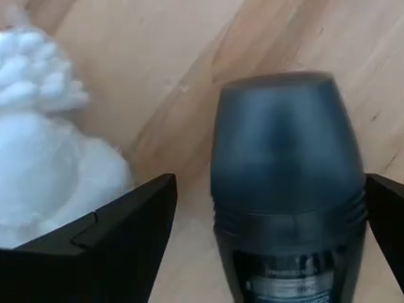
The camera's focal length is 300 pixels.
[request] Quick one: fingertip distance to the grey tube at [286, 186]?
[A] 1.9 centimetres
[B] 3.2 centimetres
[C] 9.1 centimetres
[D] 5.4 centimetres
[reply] [B] 3.2 centimetres
